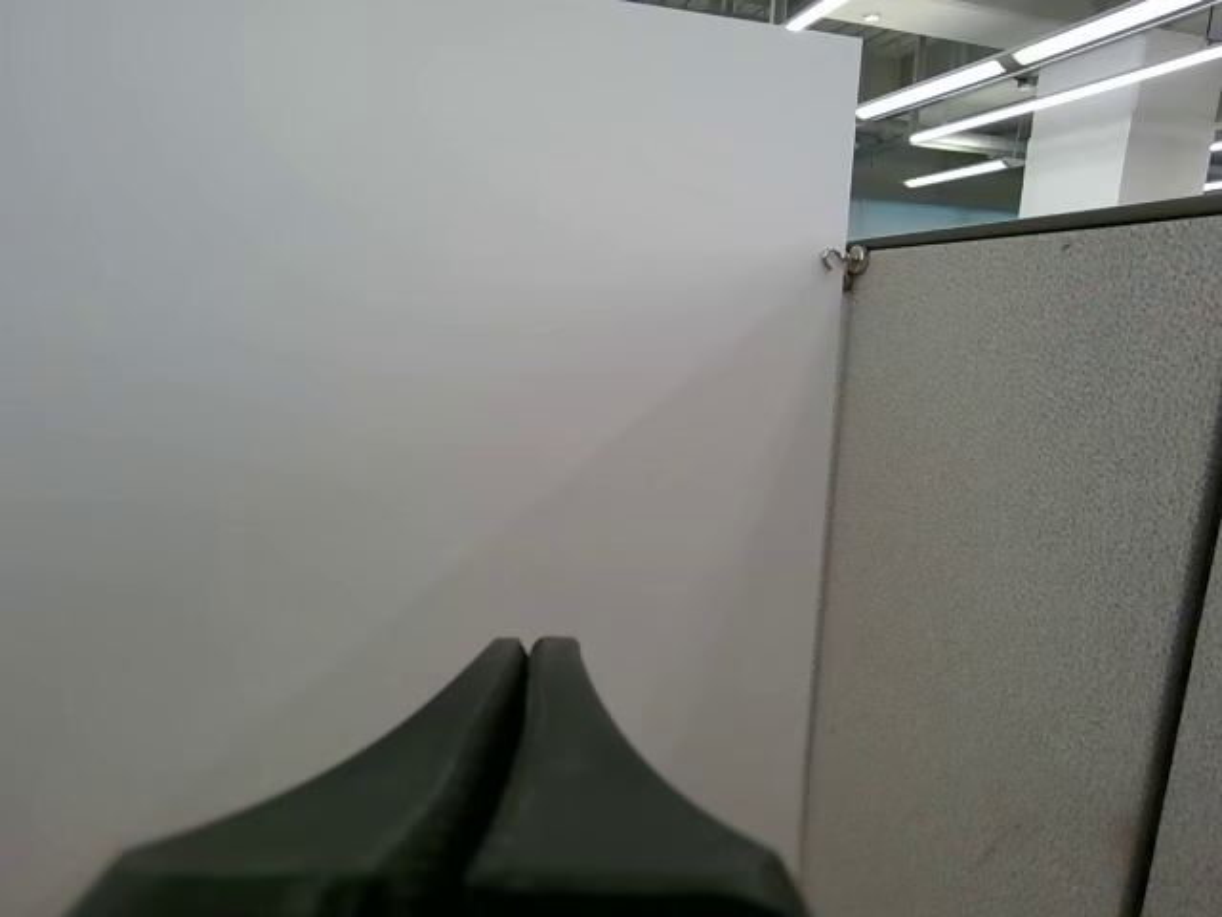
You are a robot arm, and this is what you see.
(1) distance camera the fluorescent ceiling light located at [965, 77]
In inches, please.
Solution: 138.6
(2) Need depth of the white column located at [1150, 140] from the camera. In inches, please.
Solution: 140.4
